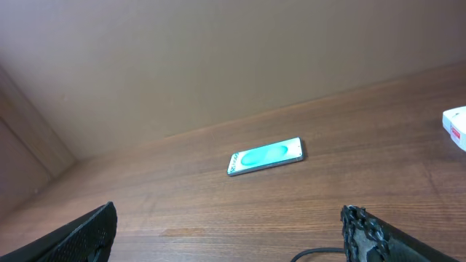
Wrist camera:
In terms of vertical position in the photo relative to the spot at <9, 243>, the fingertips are further up.
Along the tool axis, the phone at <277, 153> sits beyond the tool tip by 310 mm.
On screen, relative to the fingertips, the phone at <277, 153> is higher.
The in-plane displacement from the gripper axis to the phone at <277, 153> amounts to 85 mm right and 151 mm down.
